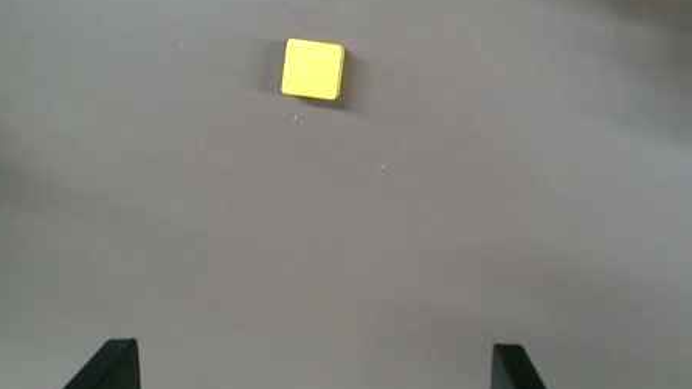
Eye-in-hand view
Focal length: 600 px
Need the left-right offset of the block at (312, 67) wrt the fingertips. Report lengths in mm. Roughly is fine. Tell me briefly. Looks like 28 mm left.
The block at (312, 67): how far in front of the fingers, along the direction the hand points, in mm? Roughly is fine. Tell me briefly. Estimated 384 mm.
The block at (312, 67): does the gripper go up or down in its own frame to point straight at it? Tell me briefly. The gripper should go up.
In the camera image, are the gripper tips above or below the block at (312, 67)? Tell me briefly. The gripper tips appear below the block at (312, 67) in the camera image.
